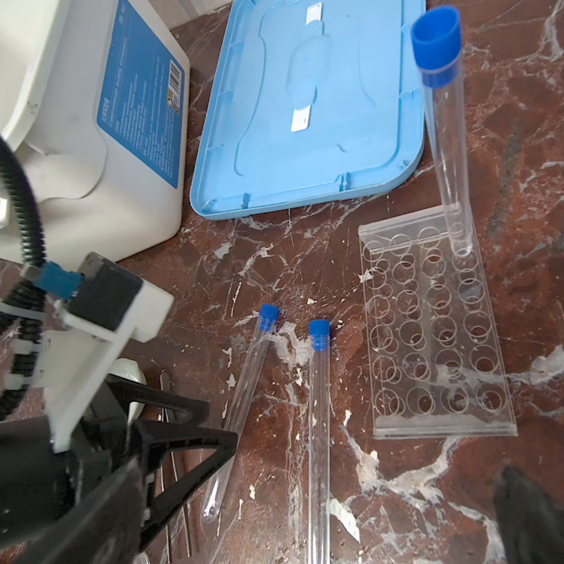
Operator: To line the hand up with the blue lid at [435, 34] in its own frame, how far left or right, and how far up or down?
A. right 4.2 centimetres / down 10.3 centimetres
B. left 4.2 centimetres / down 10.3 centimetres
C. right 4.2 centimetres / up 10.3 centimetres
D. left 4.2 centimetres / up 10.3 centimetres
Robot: C. right 4.2 centimetres / up 10.3 centimetres
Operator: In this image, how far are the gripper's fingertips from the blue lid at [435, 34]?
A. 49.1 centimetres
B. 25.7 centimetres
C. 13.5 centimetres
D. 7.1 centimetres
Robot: C. 13.5 centimetres
